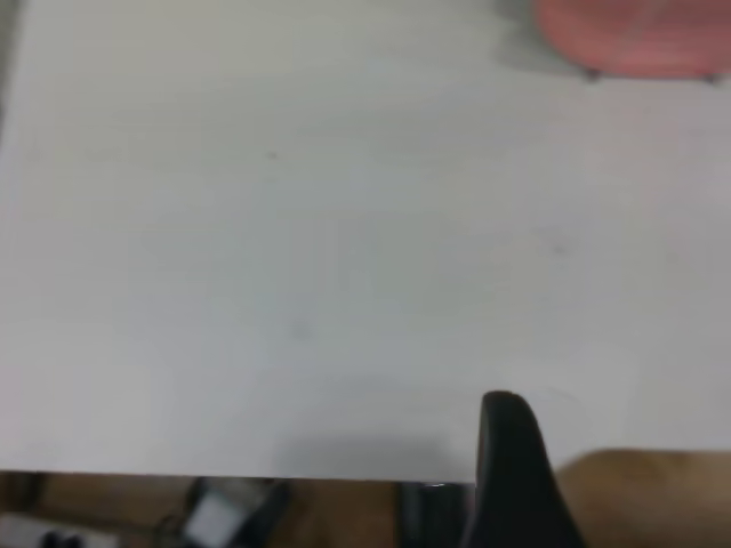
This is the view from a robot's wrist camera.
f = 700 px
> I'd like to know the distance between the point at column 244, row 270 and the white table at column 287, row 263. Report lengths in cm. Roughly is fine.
3
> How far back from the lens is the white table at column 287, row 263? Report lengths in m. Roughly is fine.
0.48
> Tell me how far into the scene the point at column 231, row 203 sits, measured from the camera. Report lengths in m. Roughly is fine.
0.49
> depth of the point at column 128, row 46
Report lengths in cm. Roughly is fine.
52
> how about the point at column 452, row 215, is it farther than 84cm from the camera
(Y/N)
N
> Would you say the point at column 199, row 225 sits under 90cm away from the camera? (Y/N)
Y
